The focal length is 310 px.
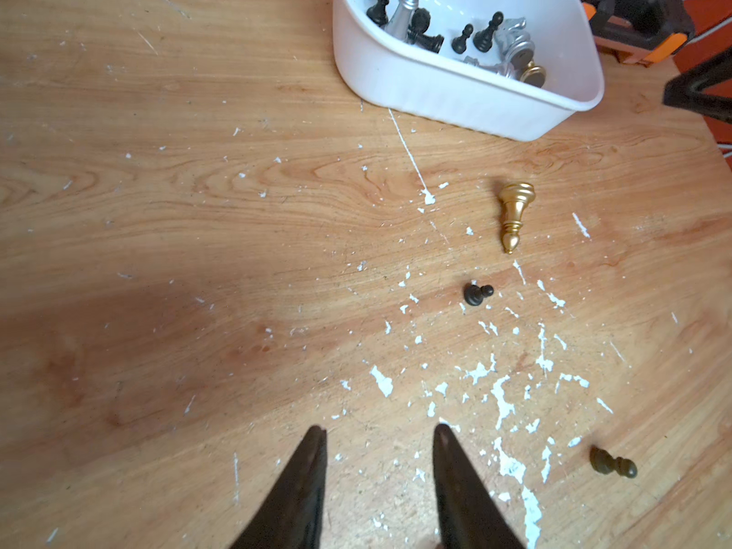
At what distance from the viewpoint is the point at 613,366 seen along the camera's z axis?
27.0 centimetres

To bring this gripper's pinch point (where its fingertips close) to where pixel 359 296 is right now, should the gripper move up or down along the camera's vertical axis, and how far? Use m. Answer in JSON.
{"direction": "up", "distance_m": 0.034}

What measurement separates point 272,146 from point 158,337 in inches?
5.31

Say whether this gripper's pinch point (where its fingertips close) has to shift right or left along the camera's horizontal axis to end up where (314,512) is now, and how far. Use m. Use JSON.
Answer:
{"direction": "left", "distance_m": 0.018}

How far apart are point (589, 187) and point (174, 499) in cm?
42.2

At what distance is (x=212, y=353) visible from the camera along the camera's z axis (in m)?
0.18

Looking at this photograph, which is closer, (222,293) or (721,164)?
(222,293)

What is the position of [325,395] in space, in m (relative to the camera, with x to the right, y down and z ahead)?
(-0.024, 0.069, 0.191)

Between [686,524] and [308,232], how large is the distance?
382 mm

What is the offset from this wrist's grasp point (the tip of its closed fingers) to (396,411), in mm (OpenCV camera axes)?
(16, 35, 105)

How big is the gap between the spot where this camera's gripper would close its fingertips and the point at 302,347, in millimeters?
106

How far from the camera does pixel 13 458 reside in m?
0.15

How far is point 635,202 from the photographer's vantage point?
34.3 cm

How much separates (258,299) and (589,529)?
0.28 meters

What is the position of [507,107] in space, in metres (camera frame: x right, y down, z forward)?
(0.117, -0.130, 0.247)

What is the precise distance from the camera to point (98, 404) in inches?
6.23

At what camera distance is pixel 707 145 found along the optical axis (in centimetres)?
43.9

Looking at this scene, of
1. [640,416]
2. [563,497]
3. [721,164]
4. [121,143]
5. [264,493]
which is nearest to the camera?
[264,493]

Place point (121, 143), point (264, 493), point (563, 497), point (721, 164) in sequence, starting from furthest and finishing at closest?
point (721, 164) > point (563, 497) > point (121, 143) > point (264, 493)

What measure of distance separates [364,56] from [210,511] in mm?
272

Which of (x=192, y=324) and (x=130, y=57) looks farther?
(x=130, y=57)

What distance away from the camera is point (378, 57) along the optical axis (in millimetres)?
208

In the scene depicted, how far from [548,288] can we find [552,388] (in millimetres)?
79

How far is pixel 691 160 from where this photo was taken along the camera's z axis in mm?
411

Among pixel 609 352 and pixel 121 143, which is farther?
pixel 609 352

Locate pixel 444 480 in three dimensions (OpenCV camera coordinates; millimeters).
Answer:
(20, 47, 77)

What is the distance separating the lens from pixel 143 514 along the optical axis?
0.15 m
